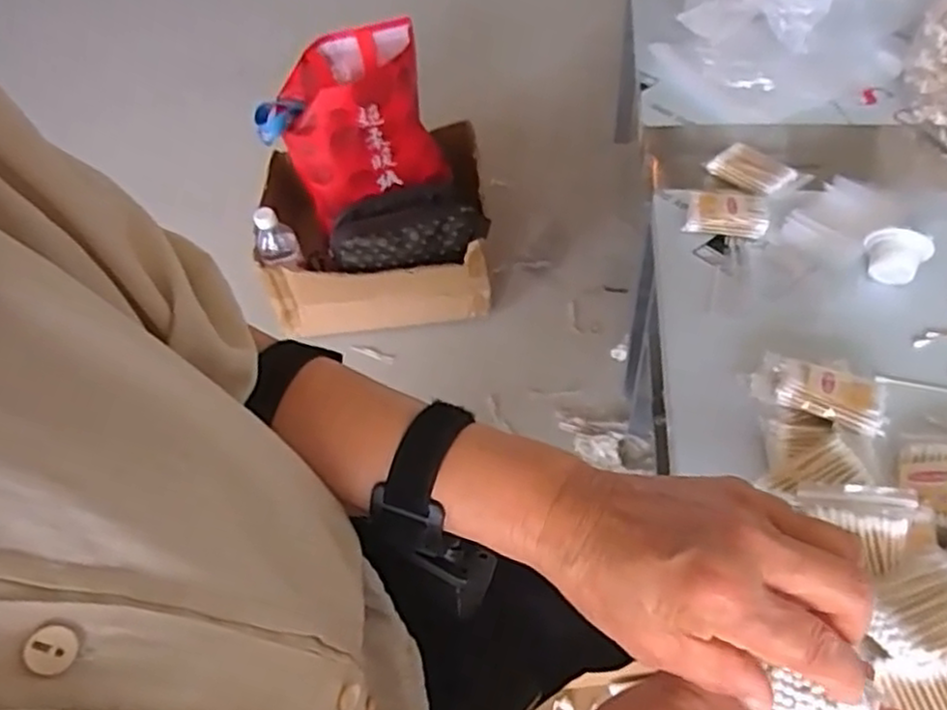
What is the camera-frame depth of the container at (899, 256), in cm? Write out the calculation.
Edges: (863, 252), (935, 252)
Real span across the view: about 6.3 cm
Apparent span = 935 - 863 = 72 px
Focal length: about 730 px
Depth = focal length * real span / apparent span = 730 * 6.3 / 72 = 63.9 cm
